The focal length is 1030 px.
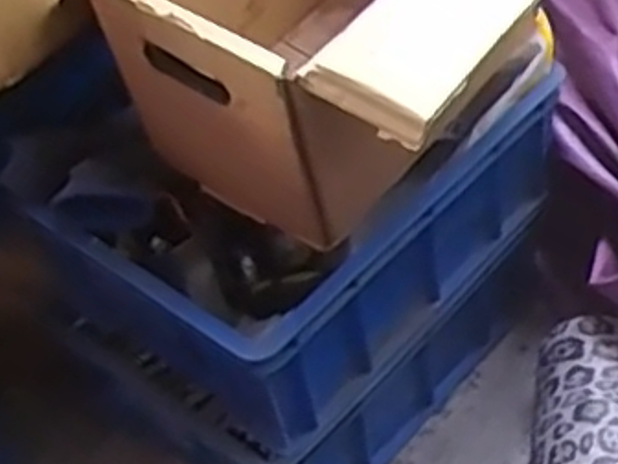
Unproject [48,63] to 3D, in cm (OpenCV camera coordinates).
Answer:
(-19.6, -13.1, 86.5)

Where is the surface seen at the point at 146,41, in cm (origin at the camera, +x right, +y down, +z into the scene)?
(-10.8, -13.2, 75.4)

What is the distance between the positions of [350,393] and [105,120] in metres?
0.306

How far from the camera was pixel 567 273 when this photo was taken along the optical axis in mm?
1068

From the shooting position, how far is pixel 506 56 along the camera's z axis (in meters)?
0.918

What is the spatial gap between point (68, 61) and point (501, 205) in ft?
1.252

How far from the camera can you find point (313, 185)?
0.759m

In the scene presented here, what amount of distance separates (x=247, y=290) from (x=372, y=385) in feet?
0.482

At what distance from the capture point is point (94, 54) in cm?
87.4

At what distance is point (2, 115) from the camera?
2.826 feet

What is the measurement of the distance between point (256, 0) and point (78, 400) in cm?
41.3

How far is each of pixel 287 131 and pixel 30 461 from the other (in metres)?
0.471

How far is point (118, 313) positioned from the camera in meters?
0.955

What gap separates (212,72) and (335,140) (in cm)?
9.4

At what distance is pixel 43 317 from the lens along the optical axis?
102.3 cm

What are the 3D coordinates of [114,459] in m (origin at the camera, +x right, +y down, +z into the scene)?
(-0.174, 0.213, 1.034)

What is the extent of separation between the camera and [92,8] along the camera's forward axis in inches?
31.11

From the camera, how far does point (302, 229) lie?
81.8 cm
